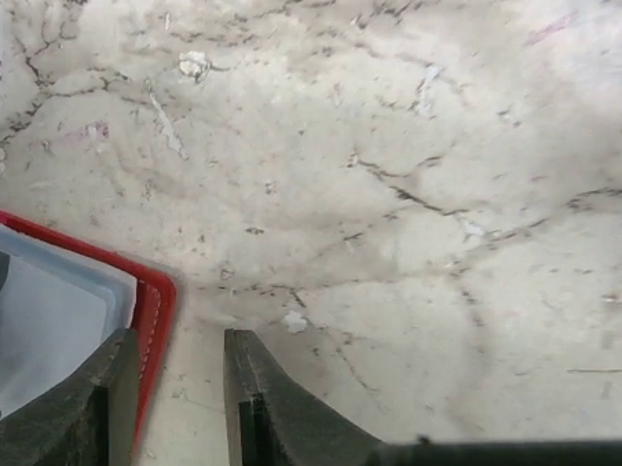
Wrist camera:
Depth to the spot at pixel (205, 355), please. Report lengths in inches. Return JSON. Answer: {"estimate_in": 6.6}
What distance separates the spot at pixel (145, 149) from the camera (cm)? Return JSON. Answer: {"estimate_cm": 16.0}
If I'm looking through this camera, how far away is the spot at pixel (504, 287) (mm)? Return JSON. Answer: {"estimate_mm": 152}
